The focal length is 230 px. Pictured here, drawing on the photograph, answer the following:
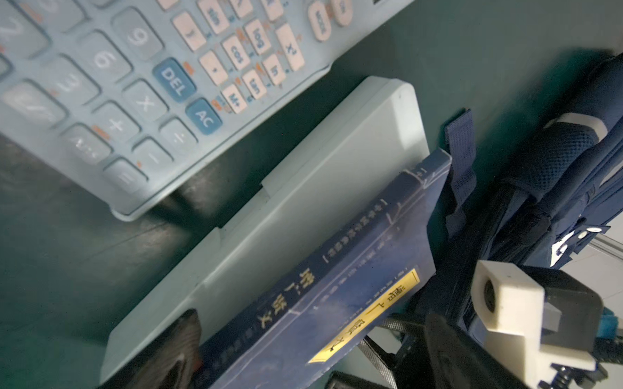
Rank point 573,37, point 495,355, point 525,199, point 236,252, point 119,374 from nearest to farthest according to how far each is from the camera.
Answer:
point 119,374, point 236,252, point 495,355, point 573,37, point 525,199

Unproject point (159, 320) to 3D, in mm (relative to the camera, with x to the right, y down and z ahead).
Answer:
(-64, 50, 99)

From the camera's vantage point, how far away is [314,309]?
98 millimetres

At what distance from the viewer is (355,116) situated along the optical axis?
0.10m

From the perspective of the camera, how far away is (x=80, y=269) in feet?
0.32

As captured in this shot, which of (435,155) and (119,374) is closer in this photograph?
(119,374)

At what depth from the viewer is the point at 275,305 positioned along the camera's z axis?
94 mm

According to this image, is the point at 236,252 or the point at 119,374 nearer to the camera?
the point at 119,374

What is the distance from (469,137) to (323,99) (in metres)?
0.13

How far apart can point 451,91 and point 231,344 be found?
0.18 metres

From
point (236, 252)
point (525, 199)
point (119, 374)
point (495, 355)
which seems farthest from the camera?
point (525, 199)

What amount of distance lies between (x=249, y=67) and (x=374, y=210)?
6.8cm

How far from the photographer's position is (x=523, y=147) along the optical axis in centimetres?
23.7

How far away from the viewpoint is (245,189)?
0.12m

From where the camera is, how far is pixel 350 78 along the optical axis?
0.11m

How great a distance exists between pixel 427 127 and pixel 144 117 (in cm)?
15.5

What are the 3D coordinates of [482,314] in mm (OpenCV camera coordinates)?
(102, 67, 138)

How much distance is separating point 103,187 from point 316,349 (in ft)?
0.35

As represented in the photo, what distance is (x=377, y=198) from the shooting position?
10.0cm

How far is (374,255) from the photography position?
0.10 metres

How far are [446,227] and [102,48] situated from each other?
0.893ft

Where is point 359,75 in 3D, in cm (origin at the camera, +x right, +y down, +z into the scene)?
(2.4, -5.4, 11.4)

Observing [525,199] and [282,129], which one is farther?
[525,199]
